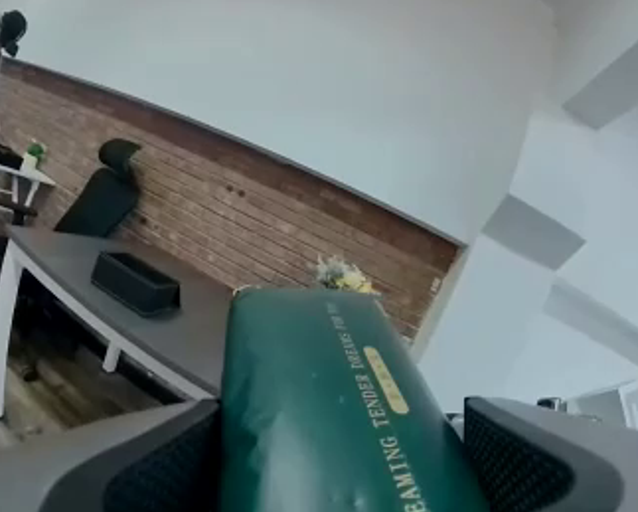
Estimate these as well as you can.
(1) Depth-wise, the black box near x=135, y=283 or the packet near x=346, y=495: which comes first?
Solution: packet
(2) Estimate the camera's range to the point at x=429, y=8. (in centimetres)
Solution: 126
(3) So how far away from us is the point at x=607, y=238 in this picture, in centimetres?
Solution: 104
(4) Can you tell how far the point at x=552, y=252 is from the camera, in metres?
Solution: 1.02
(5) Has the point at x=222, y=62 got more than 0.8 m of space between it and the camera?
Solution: yes
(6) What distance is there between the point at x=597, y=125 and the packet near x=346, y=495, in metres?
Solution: 1.57
